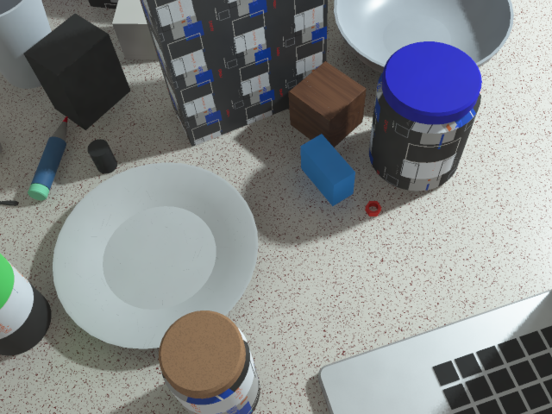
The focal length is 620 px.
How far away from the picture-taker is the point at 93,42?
0.589m

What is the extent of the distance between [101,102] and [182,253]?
0.626 ft

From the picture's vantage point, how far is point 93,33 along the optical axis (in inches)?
23.44

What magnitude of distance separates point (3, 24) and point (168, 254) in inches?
10.47

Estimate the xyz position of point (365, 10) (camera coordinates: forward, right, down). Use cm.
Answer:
(69.0, 9.9, -21.8)

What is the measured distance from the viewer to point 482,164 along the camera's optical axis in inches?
23.53

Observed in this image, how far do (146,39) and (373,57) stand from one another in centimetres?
24.2

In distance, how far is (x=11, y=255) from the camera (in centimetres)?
57.6

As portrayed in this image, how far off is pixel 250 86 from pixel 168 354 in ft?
0.930

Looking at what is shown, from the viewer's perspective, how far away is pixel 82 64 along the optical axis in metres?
0.589

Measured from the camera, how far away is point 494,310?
513mm

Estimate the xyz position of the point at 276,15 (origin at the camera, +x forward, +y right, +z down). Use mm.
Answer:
(531, 0, -163)

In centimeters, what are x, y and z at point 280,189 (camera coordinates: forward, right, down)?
(59.6, 0.5, -1.7)

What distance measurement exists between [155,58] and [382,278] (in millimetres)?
348

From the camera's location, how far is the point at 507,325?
506 mm

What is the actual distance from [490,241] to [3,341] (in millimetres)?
420

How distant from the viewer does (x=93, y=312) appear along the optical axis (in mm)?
529

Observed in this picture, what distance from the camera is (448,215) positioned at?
57.2cm
